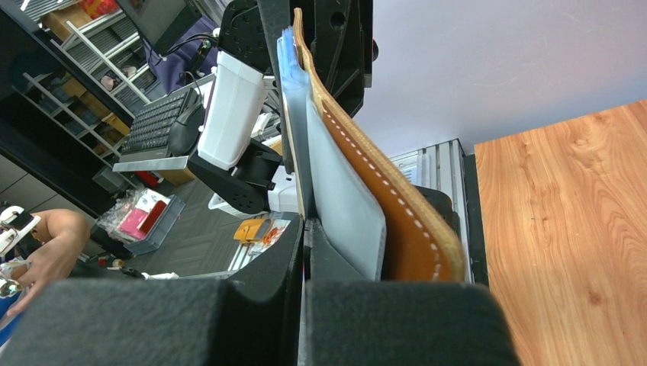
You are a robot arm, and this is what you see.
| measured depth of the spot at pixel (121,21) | 12.3 feet. |
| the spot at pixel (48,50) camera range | 11.6 feet. |
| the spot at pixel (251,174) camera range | 1.6 feet. |
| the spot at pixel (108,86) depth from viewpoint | 12.5 feet. |
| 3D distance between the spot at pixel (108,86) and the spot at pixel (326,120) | 15.0 feet. |
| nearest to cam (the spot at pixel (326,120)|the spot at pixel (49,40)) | The spot at pixel (326,120). |
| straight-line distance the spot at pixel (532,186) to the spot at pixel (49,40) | 15.2 feet. |
